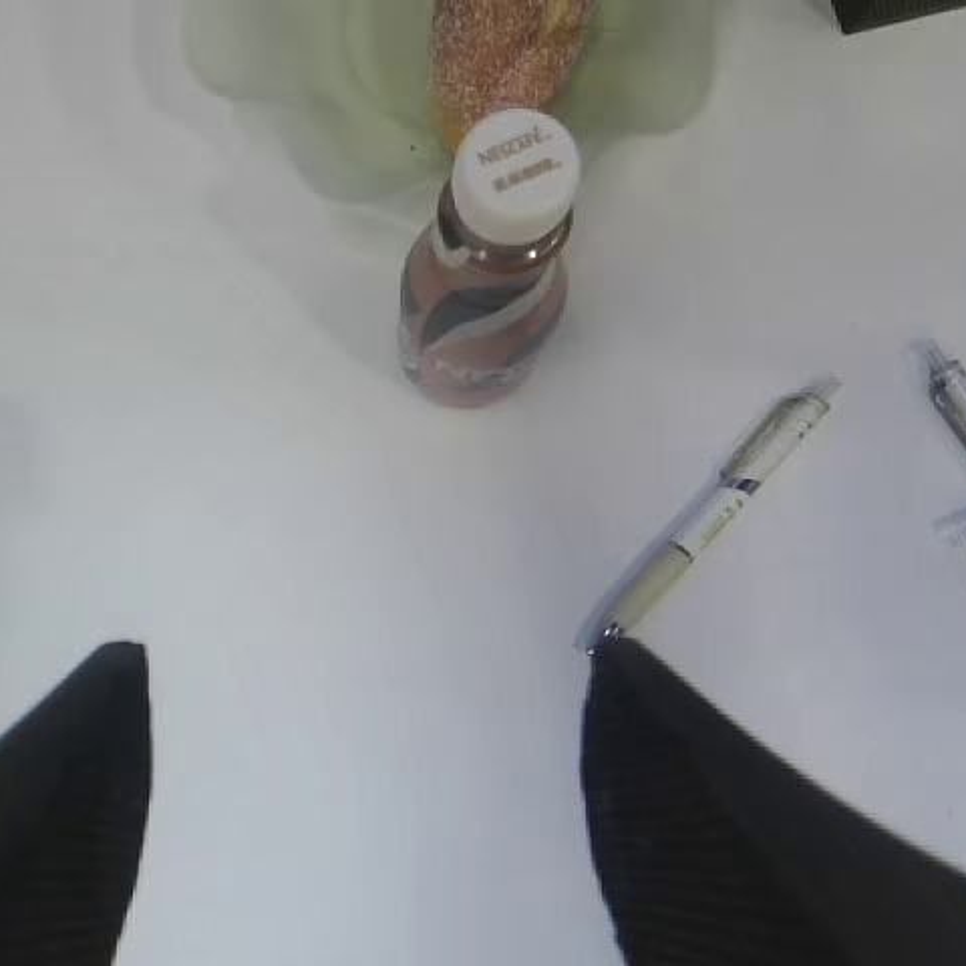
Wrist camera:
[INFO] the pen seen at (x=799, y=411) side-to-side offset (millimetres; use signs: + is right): +174
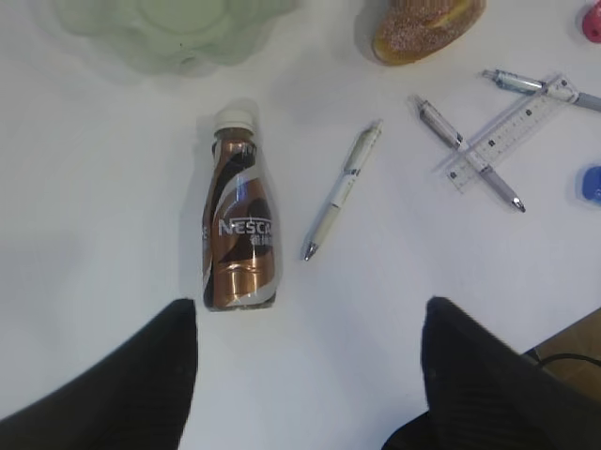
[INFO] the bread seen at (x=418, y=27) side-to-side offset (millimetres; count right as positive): +97
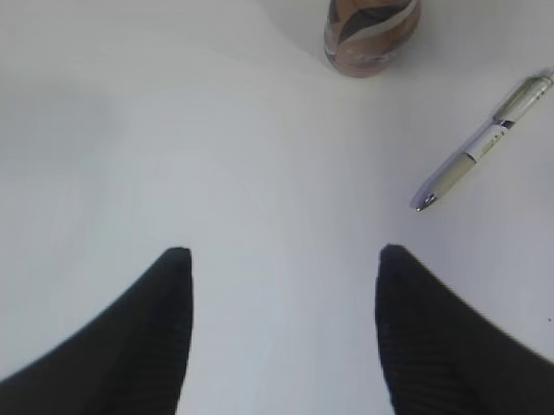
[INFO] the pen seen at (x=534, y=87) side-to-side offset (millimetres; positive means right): +187
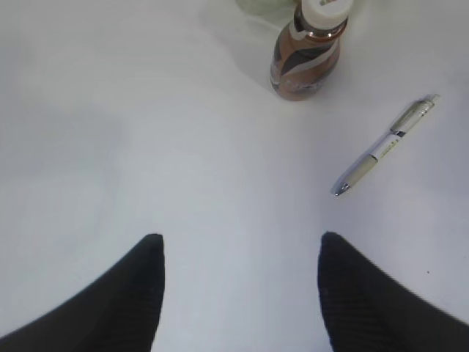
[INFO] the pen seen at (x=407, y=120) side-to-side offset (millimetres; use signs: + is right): +174
